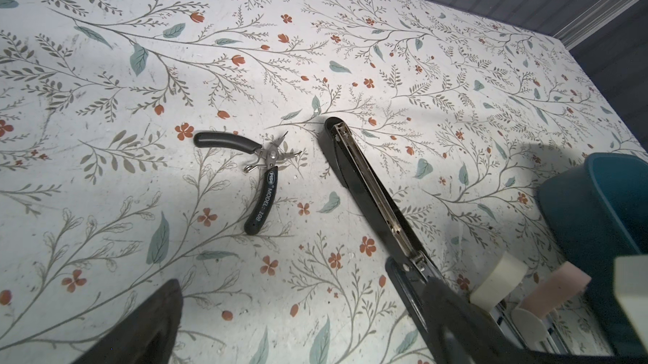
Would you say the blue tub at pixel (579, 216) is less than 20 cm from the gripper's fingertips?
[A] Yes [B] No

[B] No

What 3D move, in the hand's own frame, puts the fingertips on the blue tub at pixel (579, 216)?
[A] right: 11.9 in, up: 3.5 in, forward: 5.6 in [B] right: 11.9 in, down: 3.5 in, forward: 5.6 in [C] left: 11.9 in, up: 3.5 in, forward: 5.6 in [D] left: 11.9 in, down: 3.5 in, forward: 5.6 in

[B] right: 11.9 in, down: 3.5 in, forward: 5.6 in

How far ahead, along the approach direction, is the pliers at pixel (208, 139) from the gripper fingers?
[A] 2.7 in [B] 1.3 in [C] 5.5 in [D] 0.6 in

[C] 5.5 in

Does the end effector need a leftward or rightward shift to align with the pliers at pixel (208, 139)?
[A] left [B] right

[A] left

